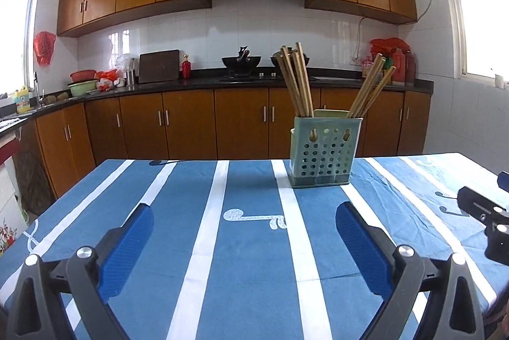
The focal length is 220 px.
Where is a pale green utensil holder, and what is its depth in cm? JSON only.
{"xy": [323, 161], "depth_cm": 40.9}
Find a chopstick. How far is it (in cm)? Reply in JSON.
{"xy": [389, 72], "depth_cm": 32.2}
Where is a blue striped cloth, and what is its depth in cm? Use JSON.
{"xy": [245, 279], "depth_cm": 22.5}
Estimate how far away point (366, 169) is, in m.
0.488
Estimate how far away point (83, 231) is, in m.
0.271
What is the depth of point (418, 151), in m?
1.643
